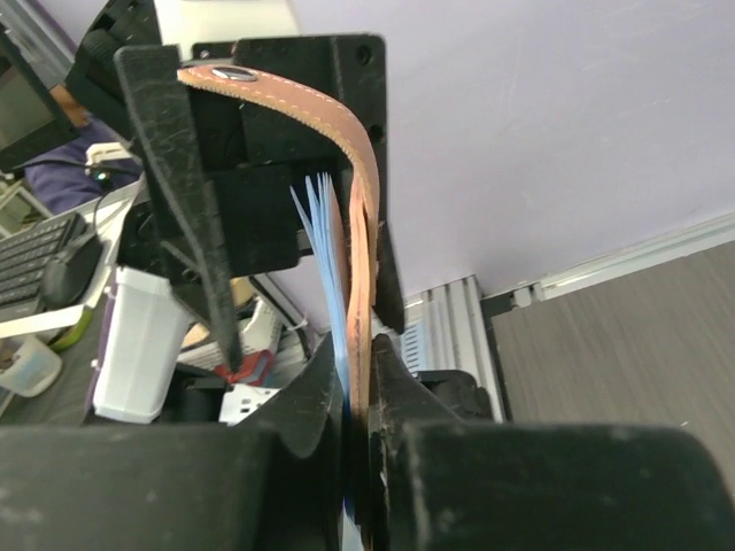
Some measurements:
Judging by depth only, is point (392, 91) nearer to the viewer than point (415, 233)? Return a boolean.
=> true
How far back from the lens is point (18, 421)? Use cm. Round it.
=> Close to 300 cm.
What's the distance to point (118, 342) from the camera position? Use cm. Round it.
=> The camera is 35 cm from point (118, 342).
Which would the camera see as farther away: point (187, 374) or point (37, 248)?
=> That's point (37, 248).
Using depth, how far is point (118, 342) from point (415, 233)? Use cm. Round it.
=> About 48 cm.
